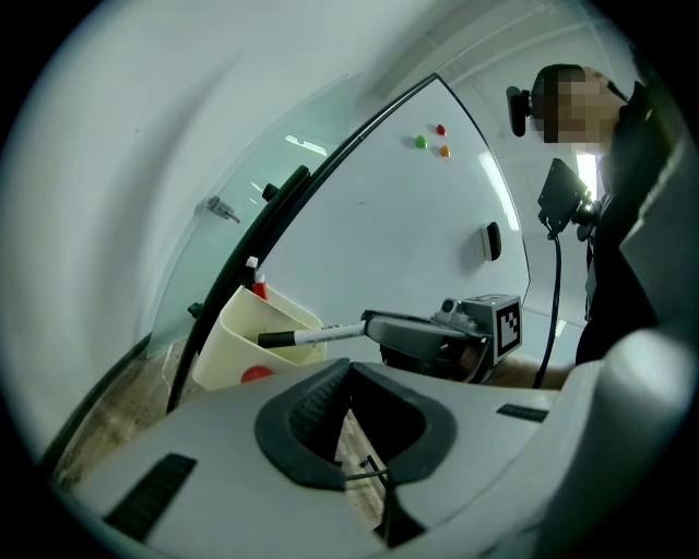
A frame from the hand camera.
Query: Depth of the spot at pixel (449,271) from the viewer?
[a] 350 mm
[b] 570 mm
Result: a
Query: Relative to the camera, is the spot at pixel (496,326) farther off than the spot at pixel (319,283)?
[a] No
[b] Yes
Result: a
Query: What's the distance to the spot at pixel (323,345) from the camera position?
[a] 202 mm
[b] 107 mm
Result: a
